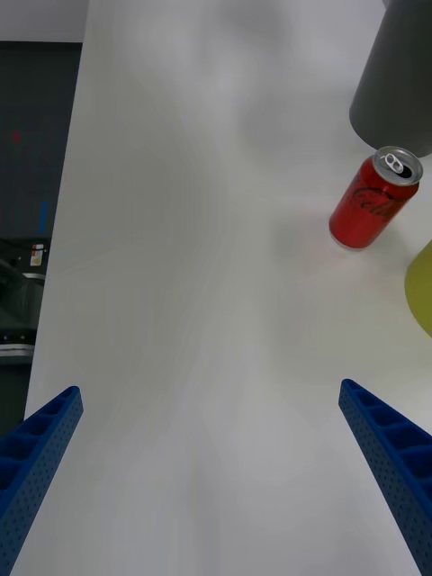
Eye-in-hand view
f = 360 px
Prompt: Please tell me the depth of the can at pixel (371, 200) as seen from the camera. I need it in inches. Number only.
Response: 15.1

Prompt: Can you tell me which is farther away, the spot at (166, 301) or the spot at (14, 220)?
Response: spot at (14, 220)

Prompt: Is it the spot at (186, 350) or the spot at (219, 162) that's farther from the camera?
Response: spot at (219, 162)

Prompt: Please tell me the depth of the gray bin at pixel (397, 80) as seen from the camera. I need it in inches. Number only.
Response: 18.3

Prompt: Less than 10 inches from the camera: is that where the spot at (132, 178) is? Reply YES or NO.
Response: NO

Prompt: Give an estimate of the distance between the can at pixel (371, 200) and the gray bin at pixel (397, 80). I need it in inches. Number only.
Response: 8.4

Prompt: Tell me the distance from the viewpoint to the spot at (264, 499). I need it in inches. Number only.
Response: 13.0

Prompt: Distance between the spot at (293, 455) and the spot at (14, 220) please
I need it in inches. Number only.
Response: 59.4

